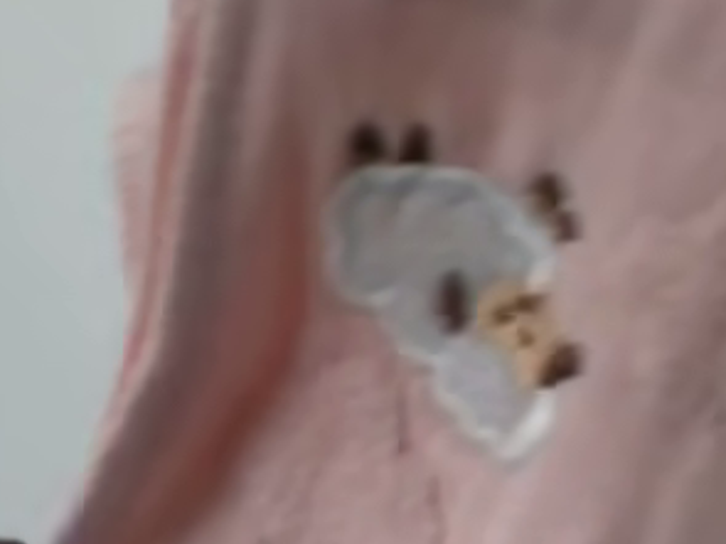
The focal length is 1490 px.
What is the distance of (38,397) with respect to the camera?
0.308m

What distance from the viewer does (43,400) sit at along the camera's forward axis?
1.009 feet

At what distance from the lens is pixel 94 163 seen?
289 millimetres

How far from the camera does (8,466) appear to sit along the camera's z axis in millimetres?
320

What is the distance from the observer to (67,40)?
0.969 ft

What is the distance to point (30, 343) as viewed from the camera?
0.310 meters

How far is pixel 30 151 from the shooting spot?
308mm

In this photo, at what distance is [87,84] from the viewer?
290mm

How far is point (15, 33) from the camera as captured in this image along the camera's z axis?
312mm
